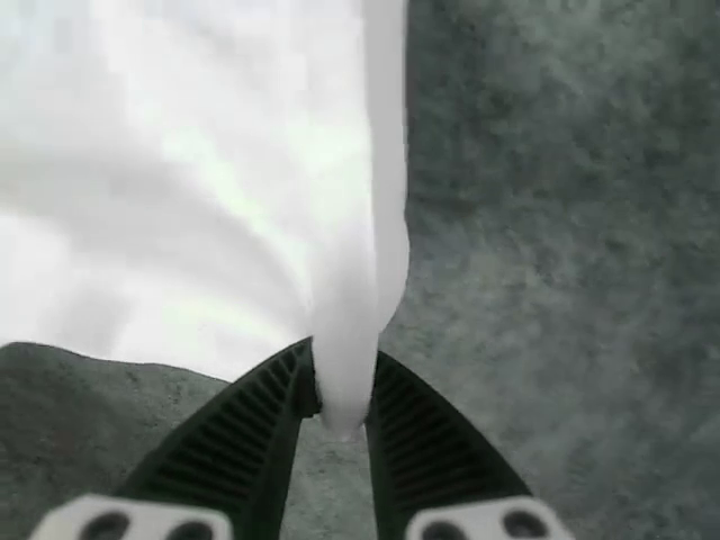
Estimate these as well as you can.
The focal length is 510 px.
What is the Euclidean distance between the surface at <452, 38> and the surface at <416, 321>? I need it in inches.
3.9
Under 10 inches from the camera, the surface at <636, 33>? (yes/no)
yes
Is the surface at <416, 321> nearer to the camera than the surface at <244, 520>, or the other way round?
surface at <244, 520>
